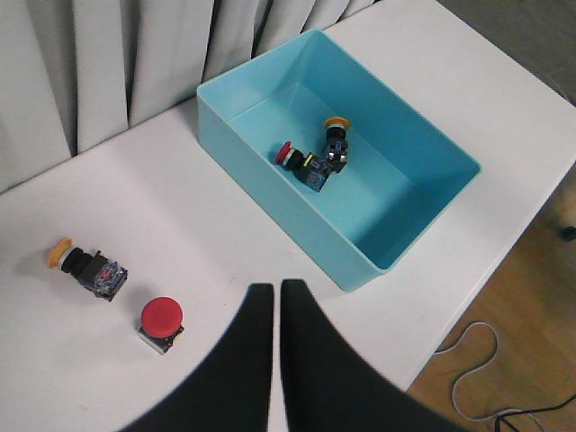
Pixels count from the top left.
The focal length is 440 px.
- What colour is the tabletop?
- The tabletop is white.
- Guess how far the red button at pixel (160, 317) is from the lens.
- 415 mm
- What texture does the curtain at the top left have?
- Vertical folds
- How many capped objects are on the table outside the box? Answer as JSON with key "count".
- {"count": 2}
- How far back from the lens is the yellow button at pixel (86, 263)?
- 469 mm
